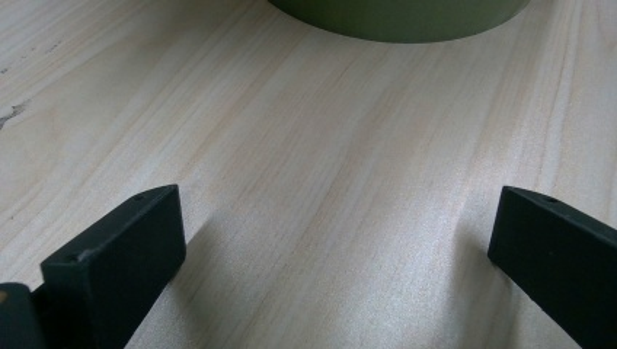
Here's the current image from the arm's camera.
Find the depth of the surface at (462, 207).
103 millimeters

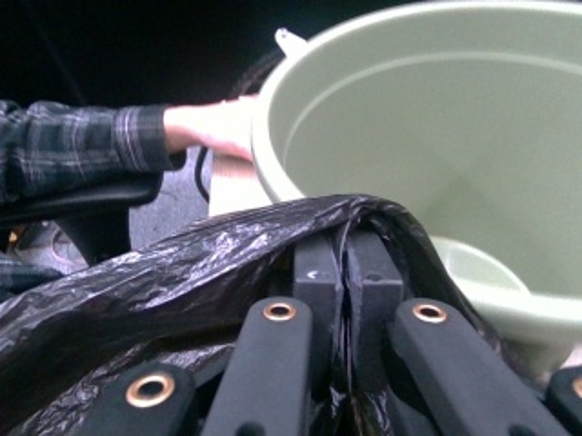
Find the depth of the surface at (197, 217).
1401 millimeters

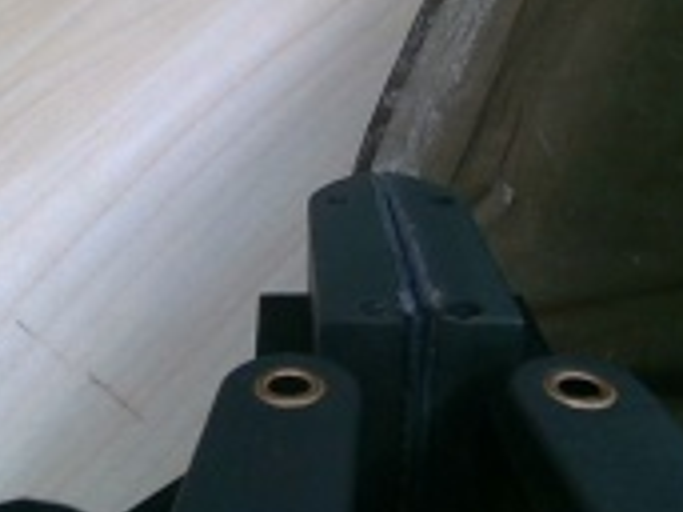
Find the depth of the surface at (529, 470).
69 millimeters

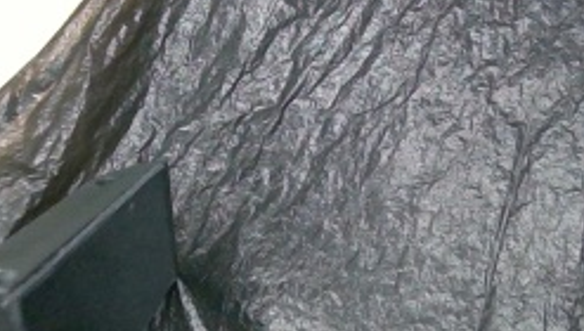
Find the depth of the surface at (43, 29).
132 millimeters

